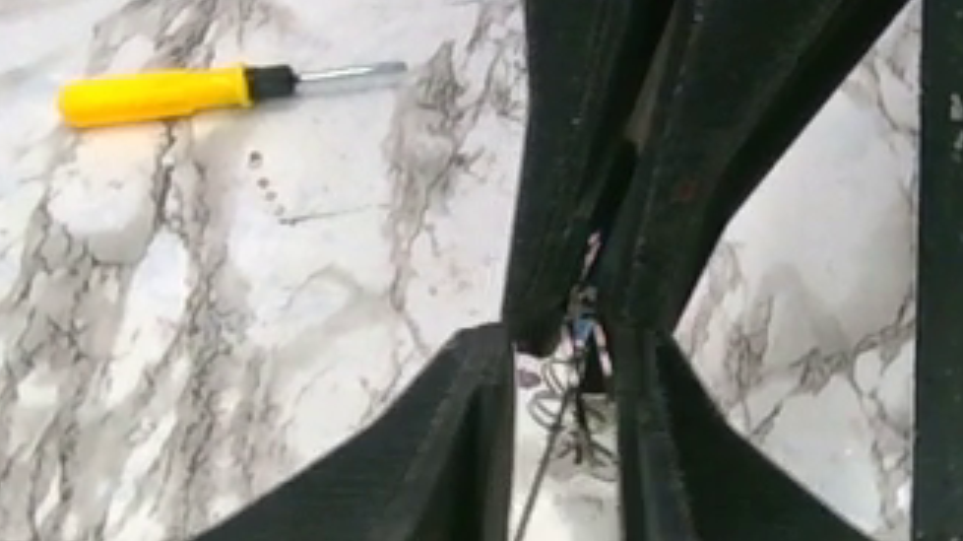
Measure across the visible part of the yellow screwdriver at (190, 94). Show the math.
Physical size ≈ 14.1 cm
Endpoints: (57, 106), (395, 77)
Size in the image = √((395 - 57)² + (106 - 77)²) = 339 px
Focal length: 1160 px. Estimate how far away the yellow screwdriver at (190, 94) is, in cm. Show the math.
Depth = focal length × physical size / size in the image = 1160 × 14.1 / 339 = 48.2 cm
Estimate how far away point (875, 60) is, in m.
0.506
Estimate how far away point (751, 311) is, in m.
0.440
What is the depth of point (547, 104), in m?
0.135
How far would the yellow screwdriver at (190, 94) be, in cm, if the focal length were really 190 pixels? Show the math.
Depth = focal length × physical size / size in the image = 190 × 14.1 / 339 = 7.9 cm
